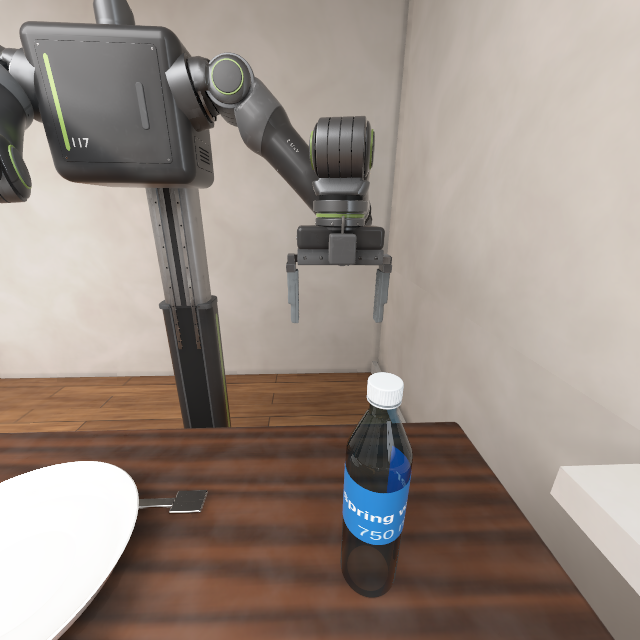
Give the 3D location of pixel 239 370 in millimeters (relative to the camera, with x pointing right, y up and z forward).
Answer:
(-625, -392, 2291)

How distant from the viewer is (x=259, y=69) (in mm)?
1650

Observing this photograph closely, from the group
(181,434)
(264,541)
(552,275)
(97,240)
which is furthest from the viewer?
(97,240)

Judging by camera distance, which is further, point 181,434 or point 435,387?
point 435,387

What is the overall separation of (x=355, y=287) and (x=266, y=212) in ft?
2.571

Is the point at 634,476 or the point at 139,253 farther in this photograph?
the point at 139,253

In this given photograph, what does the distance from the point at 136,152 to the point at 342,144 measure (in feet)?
1.660

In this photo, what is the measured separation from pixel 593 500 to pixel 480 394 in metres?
0.634

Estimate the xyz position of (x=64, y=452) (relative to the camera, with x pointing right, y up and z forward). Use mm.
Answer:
(-453, -235, 523)

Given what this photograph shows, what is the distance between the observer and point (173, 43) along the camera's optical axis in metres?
0.552

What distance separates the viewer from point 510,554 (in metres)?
0.373

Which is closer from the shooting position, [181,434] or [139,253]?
[181,434]

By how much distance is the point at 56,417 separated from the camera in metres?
1.806

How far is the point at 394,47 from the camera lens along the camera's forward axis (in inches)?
64.78

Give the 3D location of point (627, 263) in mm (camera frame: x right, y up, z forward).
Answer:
(541, 99, 519)

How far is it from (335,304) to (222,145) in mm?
1224

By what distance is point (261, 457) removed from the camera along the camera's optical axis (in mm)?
516

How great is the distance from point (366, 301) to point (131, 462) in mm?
1811

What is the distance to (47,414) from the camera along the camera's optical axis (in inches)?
72.10

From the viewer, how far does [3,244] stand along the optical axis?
1.898 metres

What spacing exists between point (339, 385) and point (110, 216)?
1.885m

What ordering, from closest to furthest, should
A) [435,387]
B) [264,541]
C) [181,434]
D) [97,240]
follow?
[264,541] < [181,434] < [435,387] < [97,240]

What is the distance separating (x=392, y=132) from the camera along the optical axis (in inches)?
70.35
